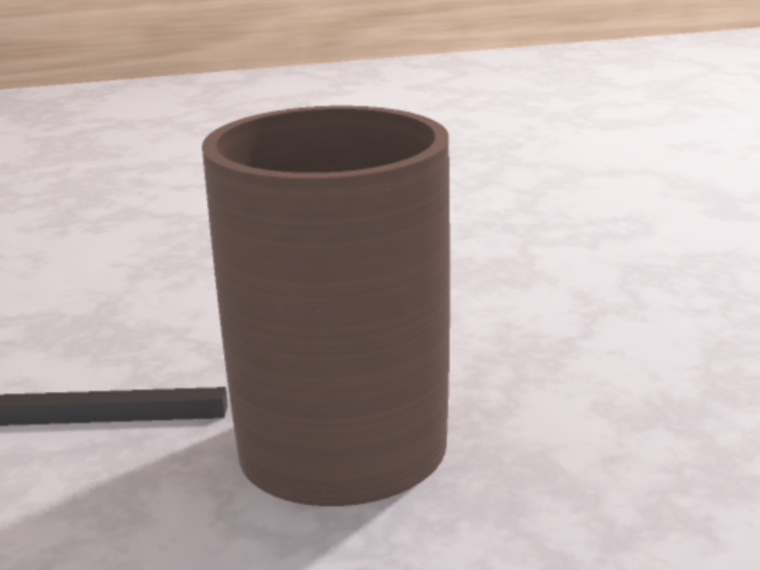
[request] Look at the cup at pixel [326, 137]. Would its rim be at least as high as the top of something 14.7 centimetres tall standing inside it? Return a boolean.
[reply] False
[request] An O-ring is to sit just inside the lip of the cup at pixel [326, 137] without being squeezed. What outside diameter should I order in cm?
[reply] 6.1 centimetres
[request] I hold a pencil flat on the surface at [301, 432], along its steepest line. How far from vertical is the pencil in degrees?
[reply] 2°
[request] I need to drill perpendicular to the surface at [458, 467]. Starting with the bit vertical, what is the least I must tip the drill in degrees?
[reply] 0°
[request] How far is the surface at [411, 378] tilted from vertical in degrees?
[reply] 1°
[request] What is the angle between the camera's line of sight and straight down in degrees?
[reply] 66°
